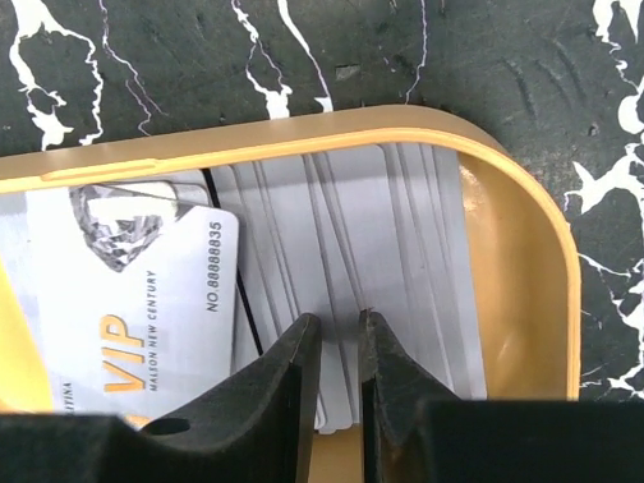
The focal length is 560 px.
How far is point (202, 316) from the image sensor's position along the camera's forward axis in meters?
0.152

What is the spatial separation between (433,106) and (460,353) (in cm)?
6.8

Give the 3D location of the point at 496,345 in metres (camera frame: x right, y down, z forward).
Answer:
(0.051, 0.030, 0.157)

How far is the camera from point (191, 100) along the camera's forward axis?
15.2 cm

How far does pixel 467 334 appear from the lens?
0.150 meters

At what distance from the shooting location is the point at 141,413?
0.170 m

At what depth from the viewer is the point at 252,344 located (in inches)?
6.21

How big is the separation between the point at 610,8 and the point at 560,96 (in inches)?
0.89

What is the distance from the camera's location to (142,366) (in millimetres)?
162

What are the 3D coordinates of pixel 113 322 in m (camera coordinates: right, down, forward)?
(-0.058, 0.023, 0.158)

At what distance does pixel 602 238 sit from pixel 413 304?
2.25 inches

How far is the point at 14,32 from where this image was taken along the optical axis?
5.97 inches

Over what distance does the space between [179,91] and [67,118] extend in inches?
1.32

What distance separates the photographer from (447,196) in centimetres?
13.7

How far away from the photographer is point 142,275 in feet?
0.491

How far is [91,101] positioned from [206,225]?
0.050 metres

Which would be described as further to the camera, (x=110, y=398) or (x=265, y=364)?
(x=110, y=398)

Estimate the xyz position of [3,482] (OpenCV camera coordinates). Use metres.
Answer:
(-0.018, 0.013, 0.032)

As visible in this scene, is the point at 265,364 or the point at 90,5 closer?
the point at 265,364

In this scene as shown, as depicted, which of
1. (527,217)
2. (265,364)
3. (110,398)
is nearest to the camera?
(265,364)

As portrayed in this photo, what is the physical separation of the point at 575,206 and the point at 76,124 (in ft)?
0.459

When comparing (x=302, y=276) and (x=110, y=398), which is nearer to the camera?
(x=302, y=276)

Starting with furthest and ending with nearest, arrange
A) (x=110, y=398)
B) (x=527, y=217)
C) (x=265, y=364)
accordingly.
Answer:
(x=110, y=398), (x=527, y=217), (x=265, y=364)
